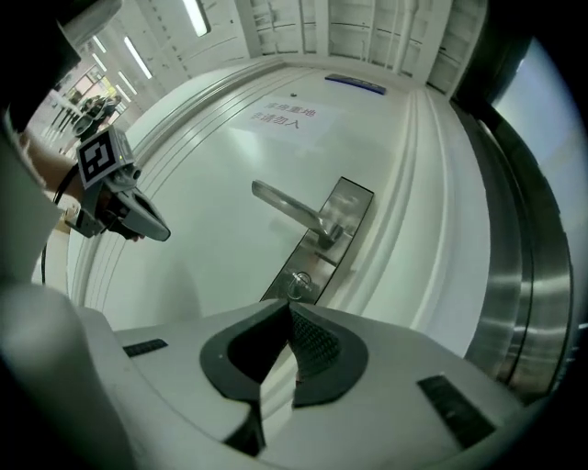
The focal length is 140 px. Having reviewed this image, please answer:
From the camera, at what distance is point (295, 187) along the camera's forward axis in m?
0.252

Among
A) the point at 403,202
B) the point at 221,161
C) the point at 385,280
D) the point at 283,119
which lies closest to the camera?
the point at 385,280

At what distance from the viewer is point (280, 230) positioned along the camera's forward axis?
22.8cm

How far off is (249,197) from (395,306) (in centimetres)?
28.5

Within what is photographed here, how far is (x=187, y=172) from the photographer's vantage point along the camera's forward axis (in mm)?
301

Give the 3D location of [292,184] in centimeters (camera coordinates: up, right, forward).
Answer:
(9.2, -0.2, 25.5)

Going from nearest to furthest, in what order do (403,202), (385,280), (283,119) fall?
(385,280) < (403,202) < (283,119)

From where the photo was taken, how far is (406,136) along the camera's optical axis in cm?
24.2

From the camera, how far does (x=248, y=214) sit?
0.243m

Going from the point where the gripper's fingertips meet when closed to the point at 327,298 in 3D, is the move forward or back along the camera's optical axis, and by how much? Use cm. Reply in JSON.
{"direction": "forward", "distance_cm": 7.1}

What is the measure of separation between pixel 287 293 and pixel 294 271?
33 millimetres

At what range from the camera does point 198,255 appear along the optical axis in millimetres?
227

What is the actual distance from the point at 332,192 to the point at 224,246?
214mm

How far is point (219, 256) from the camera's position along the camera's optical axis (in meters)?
0.223

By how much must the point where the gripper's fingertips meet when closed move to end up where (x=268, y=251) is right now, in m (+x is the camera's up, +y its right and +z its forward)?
(0.023, -0.033, 0.112)

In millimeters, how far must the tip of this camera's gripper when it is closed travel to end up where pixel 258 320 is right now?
37

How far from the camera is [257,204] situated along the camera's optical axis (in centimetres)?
24.8

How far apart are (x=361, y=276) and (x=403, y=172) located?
0.691 ft

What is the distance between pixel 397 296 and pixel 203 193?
1.276ft

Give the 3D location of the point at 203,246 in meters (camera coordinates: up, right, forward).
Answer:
(-0.027, -0.168, 0.232)

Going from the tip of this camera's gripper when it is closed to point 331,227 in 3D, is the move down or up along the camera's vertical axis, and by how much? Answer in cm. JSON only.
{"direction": "up", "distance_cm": 5.9}

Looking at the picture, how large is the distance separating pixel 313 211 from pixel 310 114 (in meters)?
0.365

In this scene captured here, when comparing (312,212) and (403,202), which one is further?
(403,202)

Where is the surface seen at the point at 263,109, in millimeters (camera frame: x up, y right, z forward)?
(403, -99, 361)

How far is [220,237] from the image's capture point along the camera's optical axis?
234 mm
